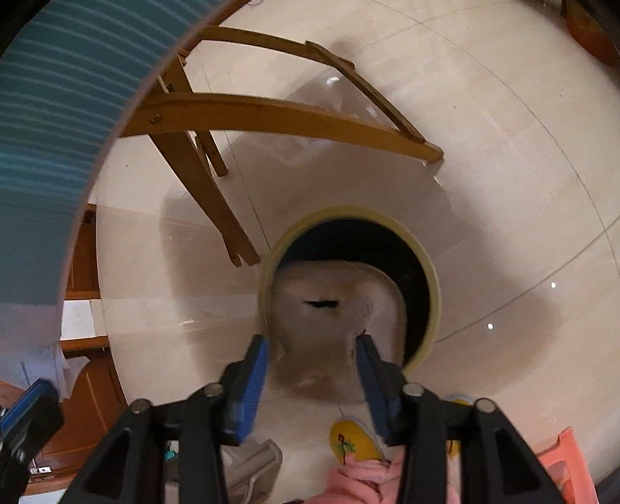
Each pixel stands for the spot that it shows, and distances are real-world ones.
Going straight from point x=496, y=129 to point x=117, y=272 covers 182 cm.
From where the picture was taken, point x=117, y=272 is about 121 cm away.
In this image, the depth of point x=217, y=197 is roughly 34 cm.
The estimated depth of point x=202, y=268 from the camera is 79 cm.
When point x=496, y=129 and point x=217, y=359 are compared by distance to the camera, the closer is point x=496, y=129.
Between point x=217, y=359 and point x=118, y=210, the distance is 126 cm.
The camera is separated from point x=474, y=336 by 41 cm.
